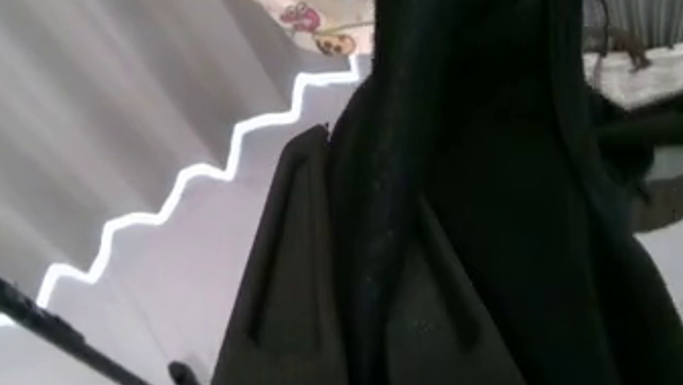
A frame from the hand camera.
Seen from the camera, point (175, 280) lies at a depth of 1.45 meters.
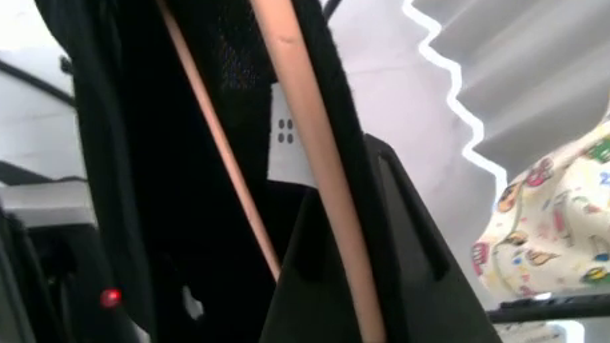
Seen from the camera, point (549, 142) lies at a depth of 1.19 meters.
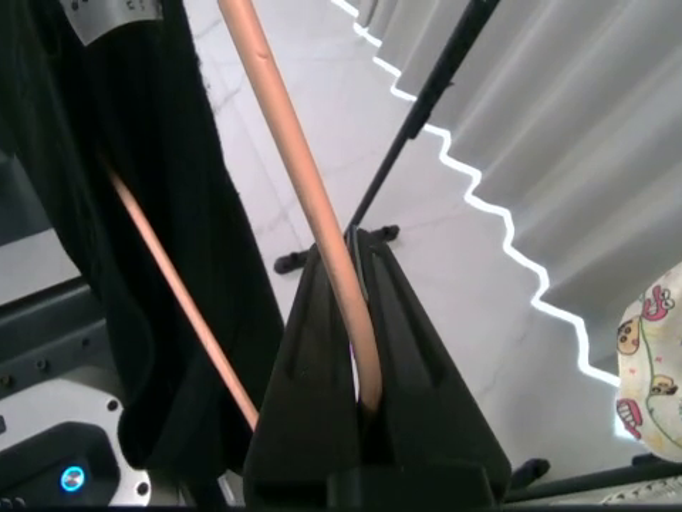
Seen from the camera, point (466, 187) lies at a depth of 1.59 meters.
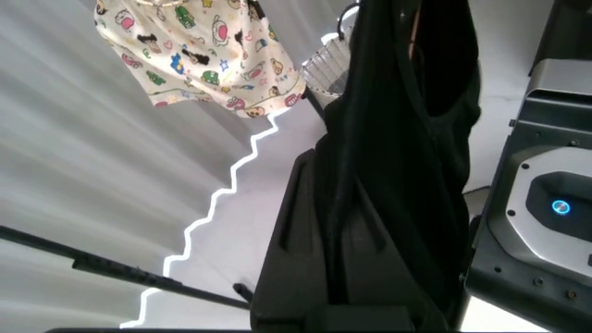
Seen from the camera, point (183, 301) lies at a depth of 1.34 meters.
